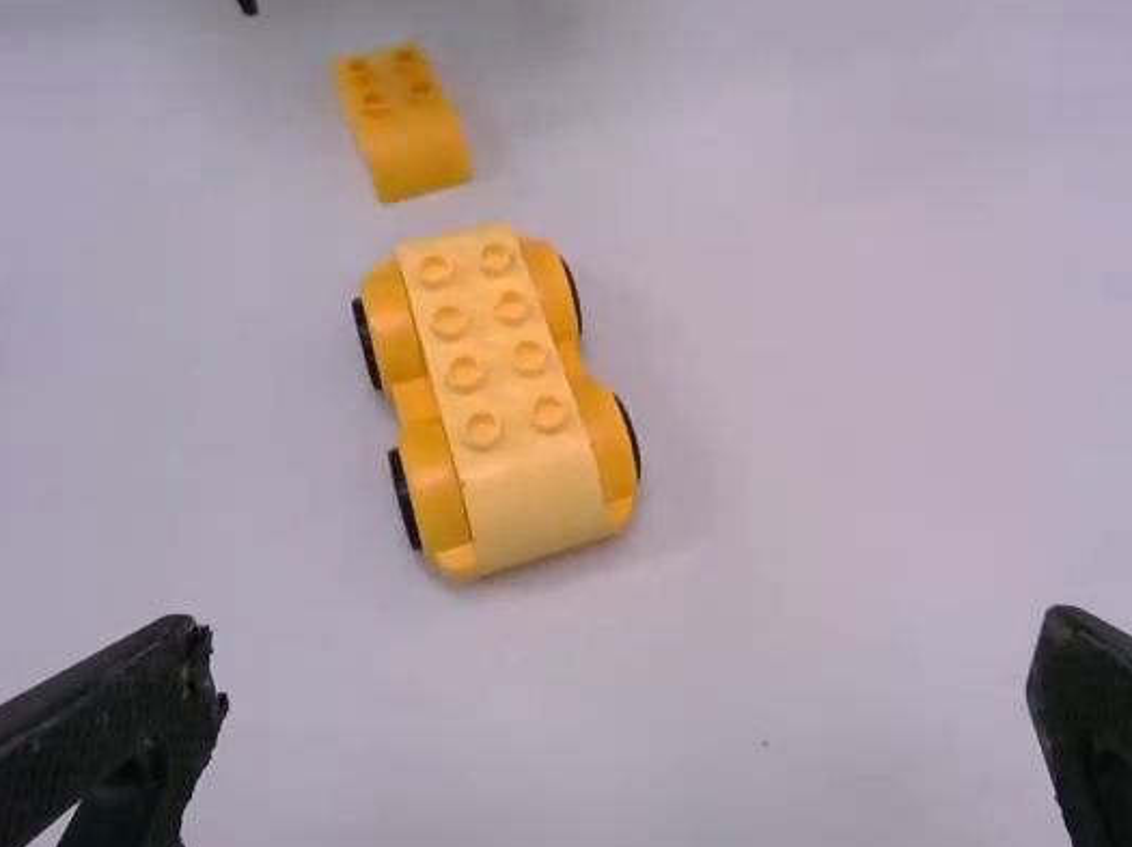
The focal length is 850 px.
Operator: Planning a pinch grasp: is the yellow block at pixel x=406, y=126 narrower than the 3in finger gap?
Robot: yes
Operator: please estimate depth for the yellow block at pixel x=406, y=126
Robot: 10.6in
